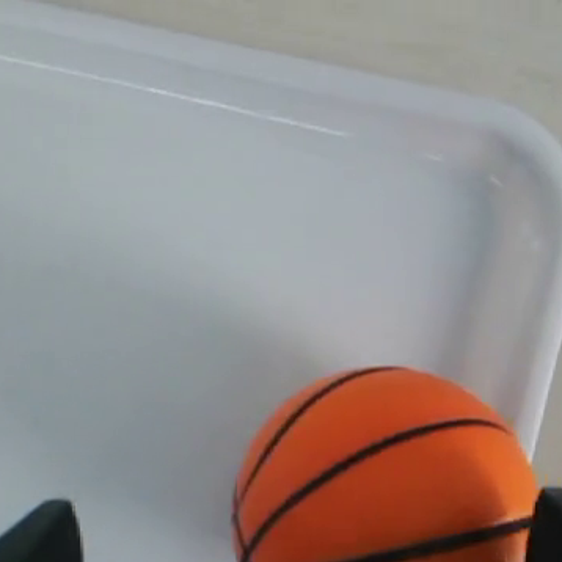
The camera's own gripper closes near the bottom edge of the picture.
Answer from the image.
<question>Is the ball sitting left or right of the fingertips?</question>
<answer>right</answer>
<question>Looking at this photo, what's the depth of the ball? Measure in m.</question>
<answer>0.124 metres</answer>
